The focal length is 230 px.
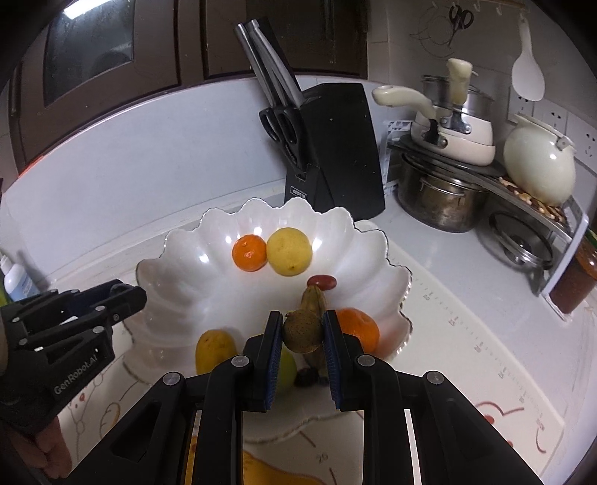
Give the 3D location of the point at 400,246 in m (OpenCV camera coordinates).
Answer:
(0.156, -0.015, 0.342)

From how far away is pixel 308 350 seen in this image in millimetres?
111

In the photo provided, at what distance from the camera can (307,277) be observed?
0.28m

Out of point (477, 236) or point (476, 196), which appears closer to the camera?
point (476, 196)

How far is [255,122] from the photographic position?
31.3 cm

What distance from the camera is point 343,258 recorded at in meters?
0.28

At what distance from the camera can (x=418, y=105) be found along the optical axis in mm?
234

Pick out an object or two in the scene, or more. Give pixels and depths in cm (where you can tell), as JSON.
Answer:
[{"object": "red jar", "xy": [577, 284]}, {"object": "bowl", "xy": [179, 276], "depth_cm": 25.9}, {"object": "black knife block", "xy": [332, 164], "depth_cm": 28.3}, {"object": "brown kiwi", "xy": [303, 331], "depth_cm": 10.8}, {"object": "patterned mat", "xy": [466, 336], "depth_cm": 21.2}, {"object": "cream kettle", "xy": [539, 164]}]

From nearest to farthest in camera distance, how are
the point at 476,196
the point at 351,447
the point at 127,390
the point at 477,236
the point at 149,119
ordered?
the point at 351,447
the point at 127,390
the point at 149,119
the point at 476,196
the point at 477,236

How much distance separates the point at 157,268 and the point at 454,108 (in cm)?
48.8

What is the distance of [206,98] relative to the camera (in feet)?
0.83

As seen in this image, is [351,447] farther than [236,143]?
No

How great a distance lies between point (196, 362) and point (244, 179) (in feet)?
0.97

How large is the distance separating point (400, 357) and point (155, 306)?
267 millimetres

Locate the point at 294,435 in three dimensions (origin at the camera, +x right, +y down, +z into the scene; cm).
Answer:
(-0.6, 15.4, 15.5)

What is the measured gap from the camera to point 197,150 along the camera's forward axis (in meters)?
0.29

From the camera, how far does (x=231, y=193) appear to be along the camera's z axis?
366 millimetres

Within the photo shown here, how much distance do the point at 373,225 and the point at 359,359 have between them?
336 mm
